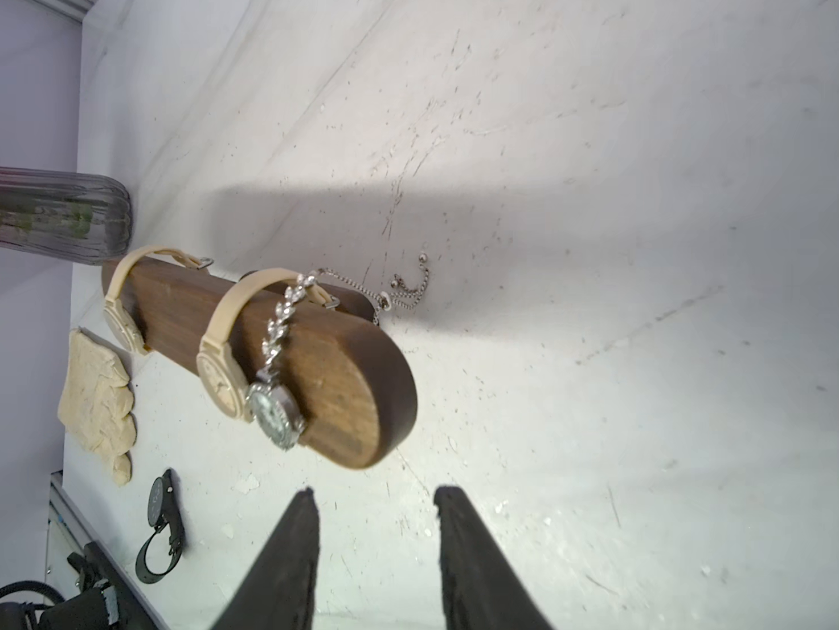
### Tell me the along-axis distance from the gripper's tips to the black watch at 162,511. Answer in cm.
17.0 centimetres

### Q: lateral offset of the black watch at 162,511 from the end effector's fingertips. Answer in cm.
left 19.9 centimetres

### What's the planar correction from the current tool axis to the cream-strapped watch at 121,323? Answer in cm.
left 15.3 centimetres and down 3.1 centimetres

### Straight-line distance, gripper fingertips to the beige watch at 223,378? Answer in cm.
9.1 centimetres

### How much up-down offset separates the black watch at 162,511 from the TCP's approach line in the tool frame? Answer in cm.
down 24.3 centimetres

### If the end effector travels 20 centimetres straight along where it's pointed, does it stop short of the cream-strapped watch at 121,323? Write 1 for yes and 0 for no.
0

